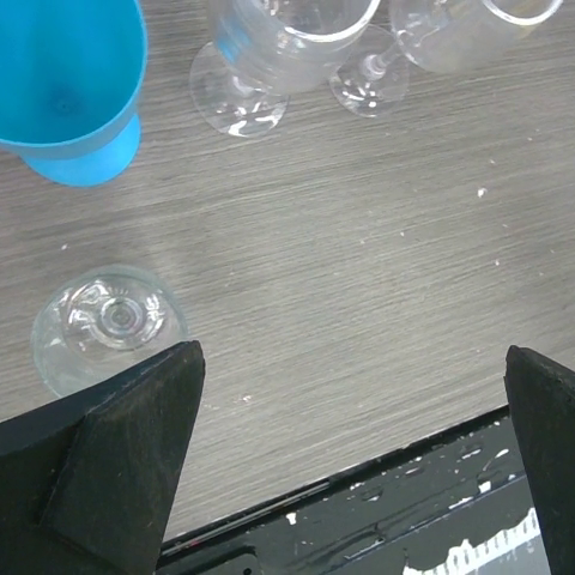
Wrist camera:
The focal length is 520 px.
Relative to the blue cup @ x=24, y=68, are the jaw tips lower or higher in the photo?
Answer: In the photo, the jaw tips appear lower than the blue cup @ x=24, y=68.
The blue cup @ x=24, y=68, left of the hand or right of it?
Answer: Left.
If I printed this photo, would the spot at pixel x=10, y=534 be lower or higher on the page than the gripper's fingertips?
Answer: In the photo, the spot at pixel x=10, y=534 appears lower than the gripper's fingertips.
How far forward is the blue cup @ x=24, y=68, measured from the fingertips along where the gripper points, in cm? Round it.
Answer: Looks like 16 cm.
